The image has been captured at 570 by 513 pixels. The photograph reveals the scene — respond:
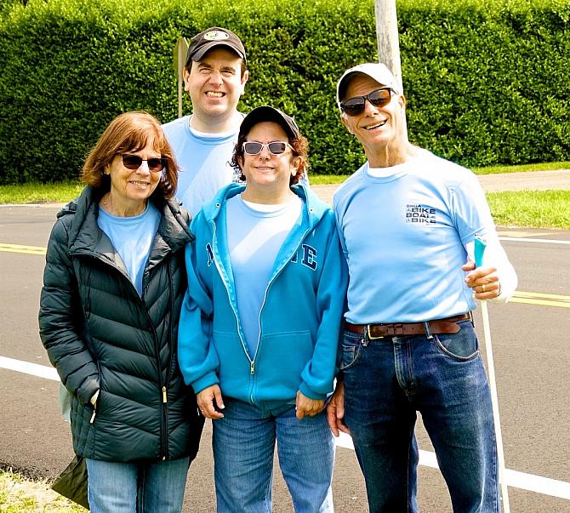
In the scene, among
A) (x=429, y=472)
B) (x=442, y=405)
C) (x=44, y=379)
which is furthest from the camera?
(x=44, y=379)

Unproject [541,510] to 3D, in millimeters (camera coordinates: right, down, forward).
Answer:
(1204, 1194, 4012)

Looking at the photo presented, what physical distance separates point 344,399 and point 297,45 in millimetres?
17771

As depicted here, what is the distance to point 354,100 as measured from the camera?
9.64 ft

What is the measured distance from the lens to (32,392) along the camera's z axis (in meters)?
5.96

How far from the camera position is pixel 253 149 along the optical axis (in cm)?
308

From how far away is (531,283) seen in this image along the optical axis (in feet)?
29.8

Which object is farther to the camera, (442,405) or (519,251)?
(519,251)

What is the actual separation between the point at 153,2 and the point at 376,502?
18.4 meters

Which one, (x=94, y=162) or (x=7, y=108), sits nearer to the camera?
(x=94, y=162)

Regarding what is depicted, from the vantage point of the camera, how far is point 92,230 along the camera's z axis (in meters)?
3.01

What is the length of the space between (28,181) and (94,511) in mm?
19607

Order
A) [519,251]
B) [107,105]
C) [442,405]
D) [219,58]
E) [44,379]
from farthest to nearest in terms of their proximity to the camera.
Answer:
[107,105]
[519,251]
[44,379]
[219,58]
[442,405]

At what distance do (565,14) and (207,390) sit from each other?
20.2m

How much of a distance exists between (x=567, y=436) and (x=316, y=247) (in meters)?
2.62

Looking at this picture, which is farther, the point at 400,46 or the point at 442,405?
the point at 400,46

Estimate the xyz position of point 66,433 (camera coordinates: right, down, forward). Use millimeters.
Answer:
(-1332, 1081, 5219)

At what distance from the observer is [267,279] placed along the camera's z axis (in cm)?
305

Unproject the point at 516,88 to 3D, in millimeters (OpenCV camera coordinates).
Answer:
(5679, -4127, 20938)

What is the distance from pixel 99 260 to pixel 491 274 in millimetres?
1319

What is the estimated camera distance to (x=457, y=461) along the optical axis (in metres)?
2.86

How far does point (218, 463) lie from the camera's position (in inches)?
123

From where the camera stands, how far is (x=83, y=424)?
9.94ft
